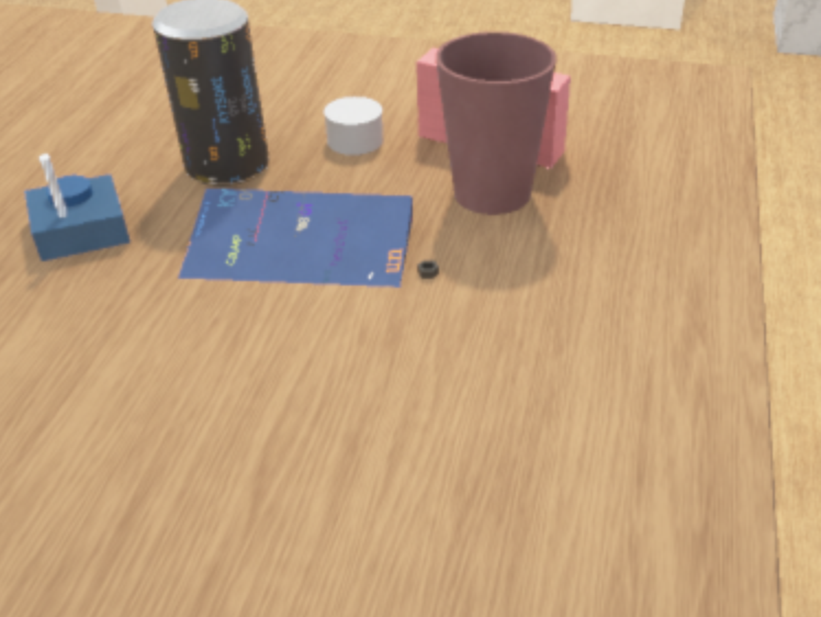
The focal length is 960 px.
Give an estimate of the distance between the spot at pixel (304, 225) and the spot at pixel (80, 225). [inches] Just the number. 6.0
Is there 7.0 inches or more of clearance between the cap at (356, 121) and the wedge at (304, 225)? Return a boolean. false
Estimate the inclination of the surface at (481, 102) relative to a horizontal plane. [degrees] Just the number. 83
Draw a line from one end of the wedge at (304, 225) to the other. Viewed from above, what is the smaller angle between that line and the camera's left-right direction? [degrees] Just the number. 6
